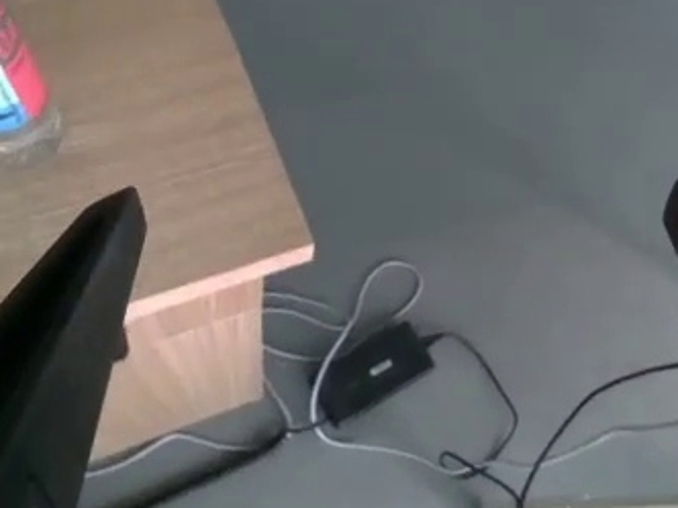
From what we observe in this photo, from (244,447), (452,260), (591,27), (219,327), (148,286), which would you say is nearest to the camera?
(148,286)

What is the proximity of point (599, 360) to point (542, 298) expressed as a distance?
156mm

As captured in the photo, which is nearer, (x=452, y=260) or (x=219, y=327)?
(x=219, y=327)

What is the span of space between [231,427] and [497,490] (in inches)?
18.28

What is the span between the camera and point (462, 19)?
154.8cm

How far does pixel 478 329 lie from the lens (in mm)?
1253

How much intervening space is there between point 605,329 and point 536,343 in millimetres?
151

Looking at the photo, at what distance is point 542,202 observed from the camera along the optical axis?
54.51 inches

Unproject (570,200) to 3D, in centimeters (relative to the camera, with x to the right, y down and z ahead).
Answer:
(49.1, -11.3, 139.5)

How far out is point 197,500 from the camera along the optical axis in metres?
1.058

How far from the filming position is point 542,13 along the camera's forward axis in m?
1.585

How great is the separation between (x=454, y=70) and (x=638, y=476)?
916 millimetres

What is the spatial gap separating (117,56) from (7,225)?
0.489 ft

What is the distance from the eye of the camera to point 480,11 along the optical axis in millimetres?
1566

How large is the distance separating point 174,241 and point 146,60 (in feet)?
0.484

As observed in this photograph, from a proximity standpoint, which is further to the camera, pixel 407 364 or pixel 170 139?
pixel 407 364

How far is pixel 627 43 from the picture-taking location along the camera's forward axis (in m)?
1.575

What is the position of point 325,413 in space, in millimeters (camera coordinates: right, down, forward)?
(-24, 270, 1128)

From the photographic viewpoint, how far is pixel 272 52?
4.749 feet

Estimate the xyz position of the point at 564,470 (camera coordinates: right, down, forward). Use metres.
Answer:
(0.399, 0.384, 1.169)

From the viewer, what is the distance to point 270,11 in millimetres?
1490

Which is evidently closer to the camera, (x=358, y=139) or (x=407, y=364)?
(x=407, y=364)

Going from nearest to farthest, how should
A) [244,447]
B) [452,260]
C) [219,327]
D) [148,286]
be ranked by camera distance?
[148,286], [219,327], [244,447], [452,260]
